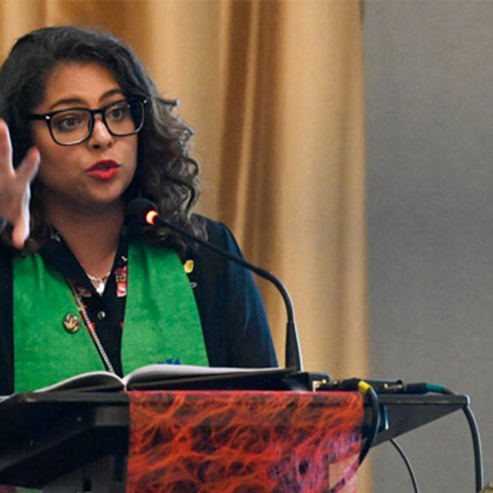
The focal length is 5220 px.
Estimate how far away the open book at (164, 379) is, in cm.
559.1
